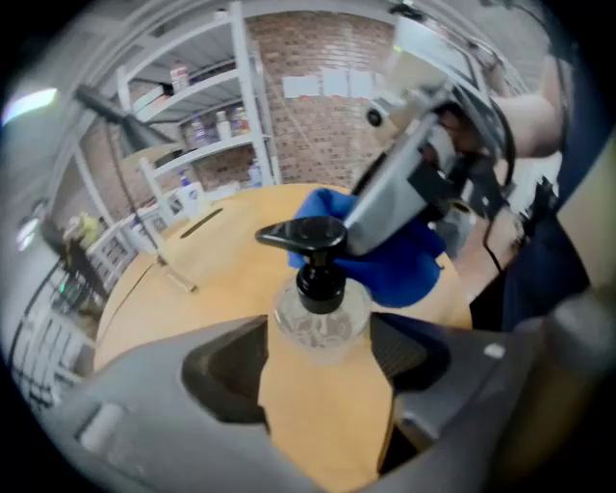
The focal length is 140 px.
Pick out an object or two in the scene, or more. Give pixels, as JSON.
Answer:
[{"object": "clear plastic soap dispenser", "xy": [320, 313]}]

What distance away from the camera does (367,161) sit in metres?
1.41

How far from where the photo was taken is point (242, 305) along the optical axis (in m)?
0.20

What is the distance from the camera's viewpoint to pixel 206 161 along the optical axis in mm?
1155

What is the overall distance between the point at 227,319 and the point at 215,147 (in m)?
0.99

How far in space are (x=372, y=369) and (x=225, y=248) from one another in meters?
0.32

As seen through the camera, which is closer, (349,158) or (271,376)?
(271,376)

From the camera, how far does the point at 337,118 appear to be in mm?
1122

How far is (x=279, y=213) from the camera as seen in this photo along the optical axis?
41.4 cm

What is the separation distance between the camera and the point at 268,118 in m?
1.02

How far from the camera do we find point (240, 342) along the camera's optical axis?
0.06 meters

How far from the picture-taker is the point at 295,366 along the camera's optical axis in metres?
0.14

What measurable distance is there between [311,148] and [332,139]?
0.23 metres

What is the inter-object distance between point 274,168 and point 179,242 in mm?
1307

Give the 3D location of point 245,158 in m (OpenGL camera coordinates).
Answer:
(-0.665, 0.846, -1.224)

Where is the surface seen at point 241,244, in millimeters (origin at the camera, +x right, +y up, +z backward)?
(-164, 1, -307)

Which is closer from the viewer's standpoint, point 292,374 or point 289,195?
point 292,374

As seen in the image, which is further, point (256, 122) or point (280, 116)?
point (280, 116)
